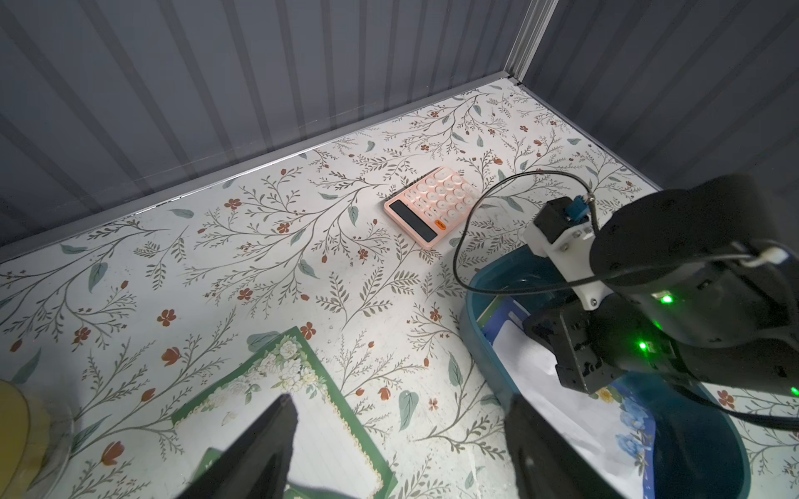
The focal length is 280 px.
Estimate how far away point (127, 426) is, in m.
0.238
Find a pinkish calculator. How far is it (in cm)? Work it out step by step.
Position in the image: (428, 208)
Opposite edges: (414, 181), (454, 227)
Apparent size = sqrt((454 - 414)^2 + (227 - 181)^2) = 61 px
Physical size: about 8.8 cm
Distance from the camera = focal length * physical size / apparent size = 280 * 8.8 / 61 = 40.4 cm
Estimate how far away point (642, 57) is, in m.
0.499
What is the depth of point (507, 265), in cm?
30.5
